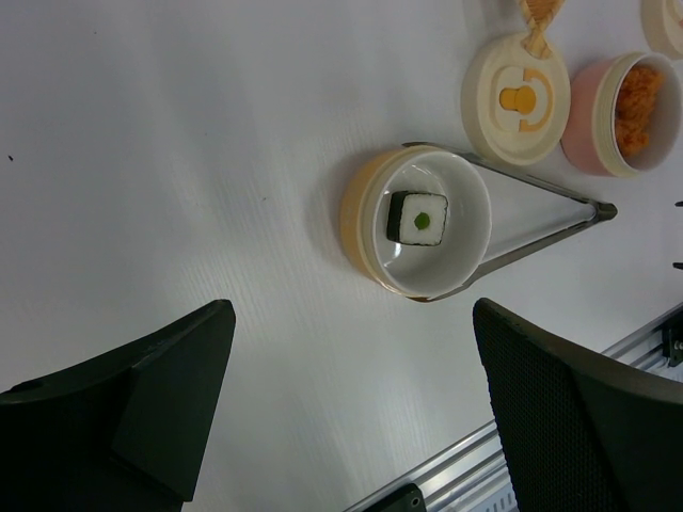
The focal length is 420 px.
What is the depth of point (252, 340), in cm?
32.2
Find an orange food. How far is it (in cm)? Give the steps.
Location: (636, 98)
Opposite edges: (624, 156), (646, 67)
Apparent span = √((646 − 624)² + (156 − 67)²) = 92 px
Actual span ≈ 8.5 cm
Depth = focal length × actual span / apparent span = 420 × 8.5 / 92 = 38.8 cm
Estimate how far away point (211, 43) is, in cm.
27.4
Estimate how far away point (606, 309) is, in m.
0.507
